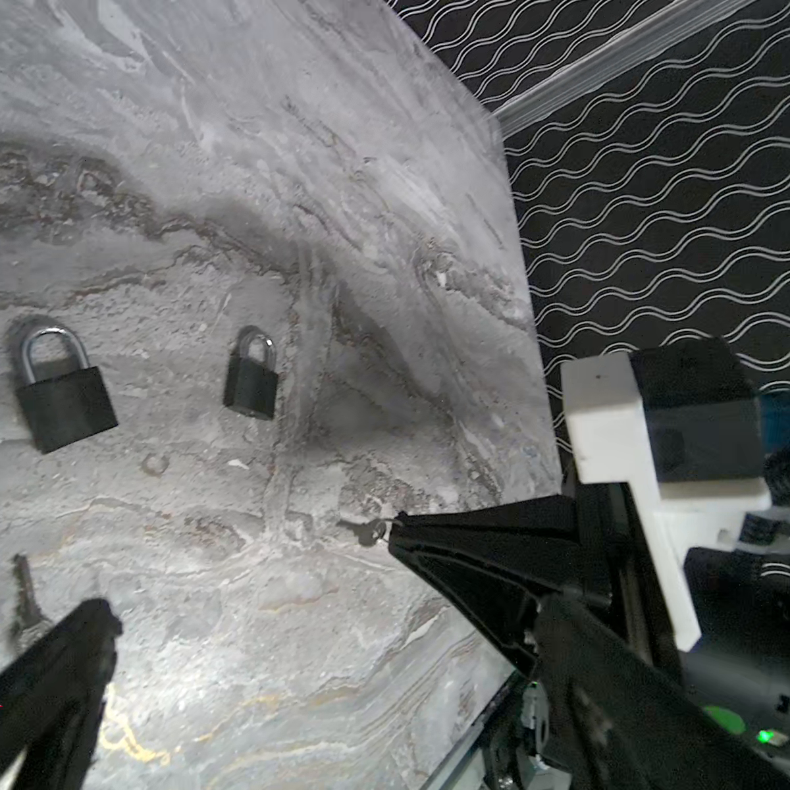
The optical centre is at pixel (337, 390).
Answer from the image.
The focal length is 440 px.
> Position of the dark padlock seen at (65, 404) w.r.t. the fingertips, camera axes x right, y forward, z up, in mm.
[-113, 97, 37]
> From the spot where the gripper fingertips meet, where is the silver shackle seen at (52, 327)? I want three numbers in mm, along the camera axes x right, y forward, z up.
[-121, 102, 68]
